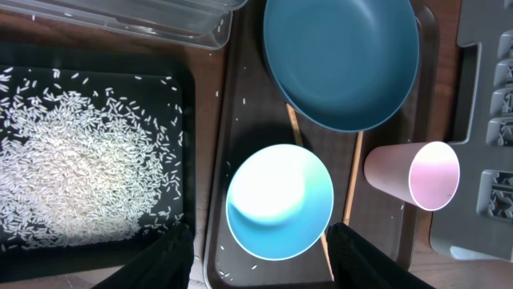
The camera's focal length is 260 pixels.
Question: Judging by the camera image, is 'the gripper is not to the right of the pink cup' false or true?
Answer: True

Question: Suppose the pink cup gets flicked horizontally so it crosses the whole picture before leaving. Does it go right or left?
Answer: Left

